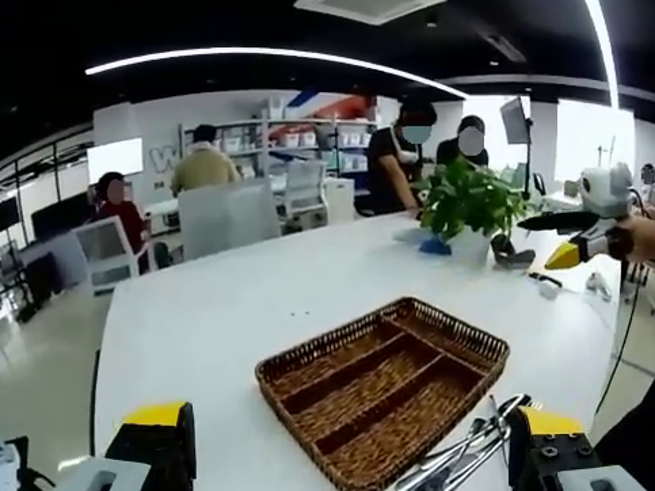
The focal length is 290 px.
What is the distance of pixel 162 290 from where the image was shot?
31.24 inches

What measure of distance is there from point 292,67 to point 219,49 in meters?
1.697

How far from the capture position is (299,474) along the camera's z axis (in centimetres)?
27.2

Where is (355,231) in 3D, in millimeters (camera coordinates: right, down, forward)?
(124, -62, 1249)

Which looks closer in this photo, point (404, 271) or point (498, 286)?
point (498, 286)

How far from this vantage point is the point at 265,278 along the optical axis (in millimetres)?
836

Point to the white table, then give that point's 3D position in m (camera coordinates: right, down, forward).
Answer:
[219,312], at (-0.270, 0.160, 0.659)

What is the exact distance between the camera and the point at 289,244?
1.119m

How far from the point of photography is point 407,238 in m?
1.131

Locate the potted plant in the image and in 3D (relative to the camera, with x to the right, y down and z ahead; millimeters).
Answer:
[463,204], at (403, -131, 788)

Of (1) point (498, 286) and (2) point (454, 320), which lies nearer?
(2) point (454, 320)

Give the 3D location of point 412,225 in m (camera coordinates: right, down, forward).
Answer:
(0.396, -0.095, 1.296)

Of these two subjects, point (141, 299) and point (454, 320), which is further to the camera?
point (141, 299)

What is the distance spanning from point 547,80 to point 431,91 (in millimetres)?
2640

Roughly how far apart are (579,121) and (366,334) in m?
5.739

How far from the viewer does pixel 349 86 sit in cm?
511.6

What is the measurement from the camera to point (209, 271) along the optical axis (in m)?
0.905

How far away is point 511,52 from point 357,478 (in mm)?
5070

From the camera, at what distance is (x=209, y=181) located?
2041 millimetres

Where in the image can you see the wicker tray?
[381, 387]
